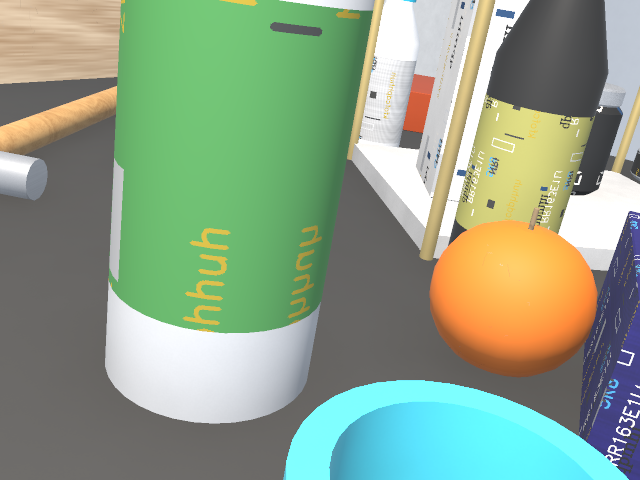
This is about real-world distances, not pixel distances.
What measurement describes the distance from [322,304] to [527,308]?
0.116 meters

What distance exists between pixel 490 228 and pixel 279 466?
14.5cm

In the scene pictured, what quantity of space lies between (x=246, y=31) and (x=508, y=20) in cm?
32.0

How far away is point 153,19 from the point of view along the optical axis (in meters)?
0.209

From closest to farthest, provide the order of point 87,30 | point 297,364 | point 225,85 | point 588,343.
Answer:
point 225,85, point 297,364, point 588,343, point 87,30

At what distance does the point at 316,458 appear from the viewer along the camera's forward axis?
0.177 meters

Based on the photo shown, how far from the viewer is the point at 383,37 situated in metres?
0.633

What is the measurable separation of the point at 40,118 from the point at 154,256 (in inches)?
13.39

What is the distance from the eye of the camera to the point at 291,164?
0.738 ft

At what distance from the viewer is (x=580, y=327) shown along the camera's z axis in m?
0.293

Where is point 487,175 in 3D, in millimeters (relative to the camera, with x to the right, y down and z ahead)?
(93, -36, 374)

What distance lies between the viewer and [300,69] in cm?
21.2

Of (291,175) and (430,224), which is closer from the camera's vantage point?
(291,175)

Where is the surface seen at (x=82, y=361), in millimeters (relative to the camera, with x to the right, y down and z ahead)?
(-99, 51, 281)

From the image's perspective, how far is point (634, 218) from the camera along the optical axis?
335 mm

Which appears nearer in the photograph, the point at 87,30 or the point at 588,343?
the point at 588,343

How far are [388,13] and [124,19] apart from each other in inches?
17.86

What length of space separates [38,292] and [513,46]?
27.2 centimetres

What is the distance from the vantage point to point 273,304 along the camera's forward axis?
245 mm

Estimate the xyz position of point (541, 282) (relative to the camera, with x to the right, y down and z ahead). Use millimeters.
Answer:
(94, 18, 286)

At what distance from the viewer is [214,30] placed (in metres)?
0.203

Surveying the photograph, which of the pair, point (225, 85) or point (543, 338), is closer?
point (225, 85)

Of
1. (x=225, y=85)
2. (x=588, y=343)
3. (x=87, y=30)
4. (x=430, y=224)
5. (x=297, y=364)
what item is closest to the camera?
(x=225, y=85)
